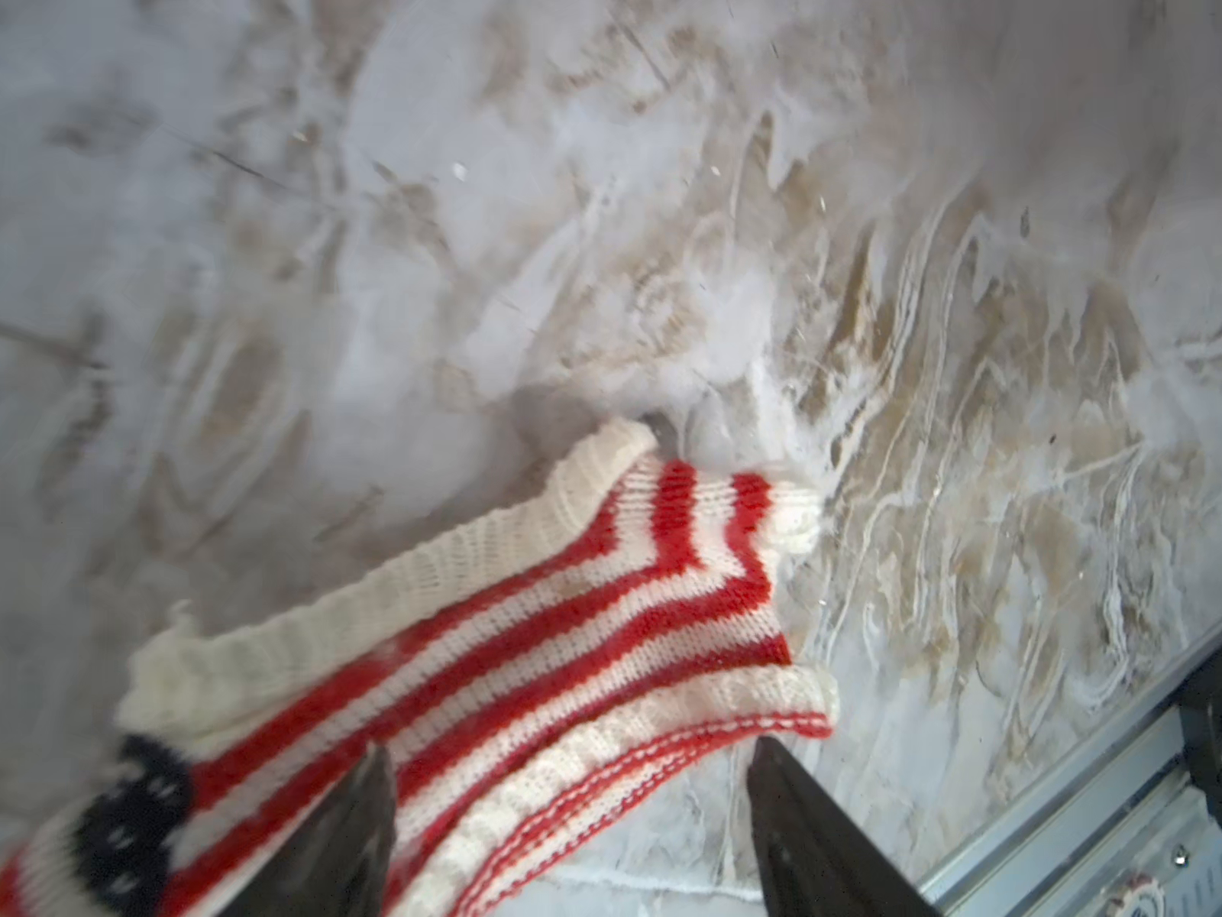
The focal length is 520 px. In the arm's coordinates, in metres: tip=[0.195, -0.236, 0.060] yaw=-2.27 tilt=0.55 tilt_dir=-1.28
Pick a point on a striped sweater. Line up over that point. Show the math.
Striped sweater: at (561, 651)
Going straight down, the gripper lands at: (525, 715)
Error right in the picture ≈ 0.009 m
Error up in the picture ≈ 0.013 m
Picture right, in the arm's axes = (cos(yaw), sin(yaw)) = (cos(-2.27), sin(-2.27)) = (-0.644, -0.765)
Picture up, in the arm's axes = (-sin(yaw), cos(yaw)) = (0.765, -0.644)
Move = error right × picture right + error up × picture up = 0.009 × (-0.644, -0.765) + 0.013 × (0.765, -0.644) = (0.004, -0.015) m
Target = tip + move = (0.195, -0.236) + (0.004, -0.015) = (0.199, -0.251) m
Length of the move = √(0.004² + (-0.015)²) = 0.016 m
Lined up already (within 0.02 m)? 0.016 < 0.02, so yes
